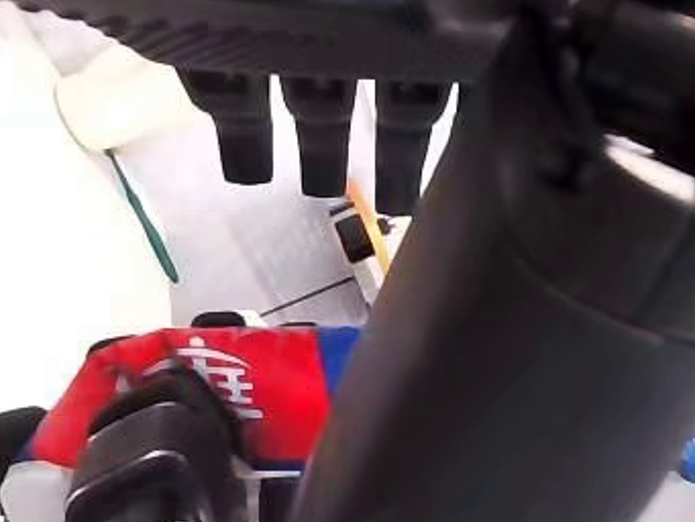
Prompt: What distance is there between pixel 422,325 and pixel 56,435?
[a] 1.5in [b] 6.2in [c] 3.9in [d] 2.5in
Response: c

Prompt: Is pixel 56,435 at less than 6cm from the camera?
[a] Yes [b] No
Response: b

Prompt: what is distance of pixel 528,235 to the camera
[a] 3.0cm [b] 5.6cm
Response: b

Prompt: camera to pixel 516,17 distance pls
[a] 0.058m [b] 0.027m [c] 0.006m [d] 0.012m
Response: a

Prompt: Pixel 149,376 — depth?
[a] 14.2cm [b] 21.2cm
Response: a

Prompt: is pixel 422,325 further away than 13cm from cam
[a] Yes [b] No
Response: b

